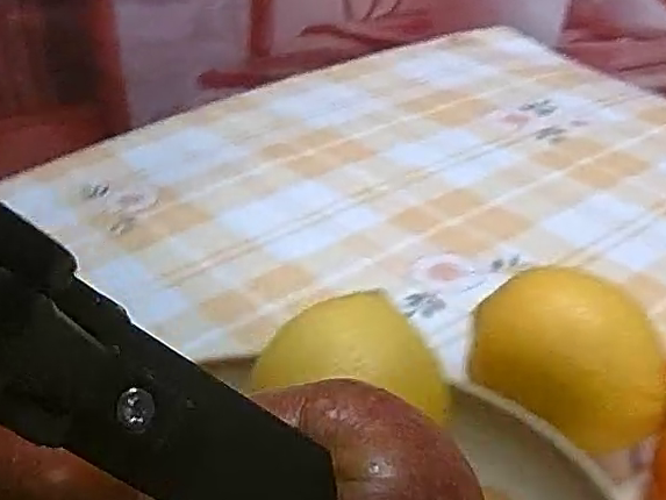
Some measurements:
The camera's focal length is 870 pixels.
Would the horizontal pixel coordinate of the centre be larger than that of the lemon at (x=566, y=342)?
A) yes
B) no
-> B
For the slowest grab of the lemon, should the gripper parked at the right or left edge of the picture be used?
A) right
B) left
-> B
